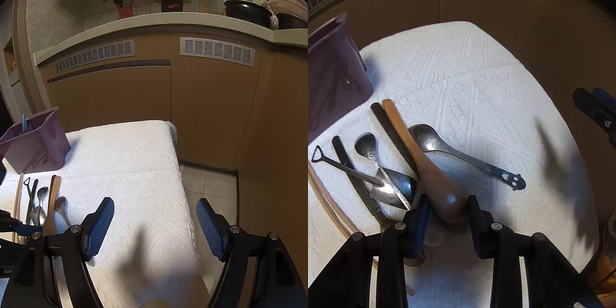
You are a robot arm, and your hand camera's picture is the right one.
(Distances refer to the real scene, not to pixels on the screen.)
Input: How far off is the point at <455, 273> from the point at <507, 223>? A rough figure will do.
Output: 7 cm.
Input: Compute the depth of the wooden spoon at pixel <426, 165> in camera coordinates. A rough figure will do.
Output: 11 cm.
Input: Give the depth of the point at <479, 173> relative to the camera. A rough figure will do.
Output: 13 cm.
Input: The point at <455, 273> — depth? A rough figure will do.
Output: 10 cm.
